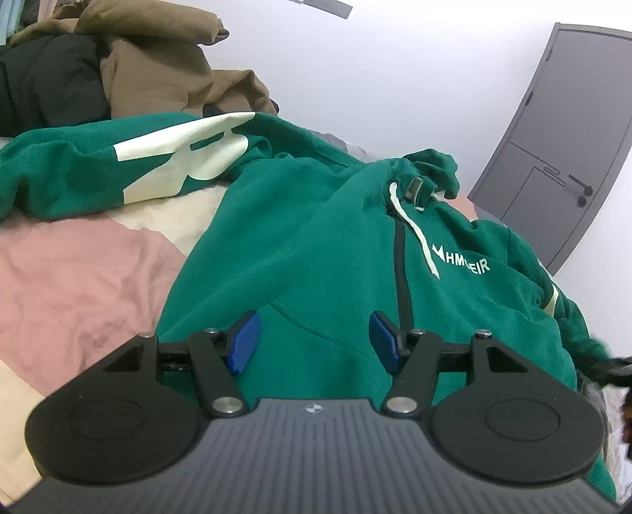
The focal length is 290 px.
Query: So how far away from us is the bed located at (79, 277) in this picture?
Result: 18.0 cm
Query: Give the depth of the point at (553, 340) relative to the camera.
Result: 26.4 cm
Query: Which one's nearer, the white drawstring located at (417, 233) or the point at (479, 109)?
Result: the white drawstring located at (417, 233)
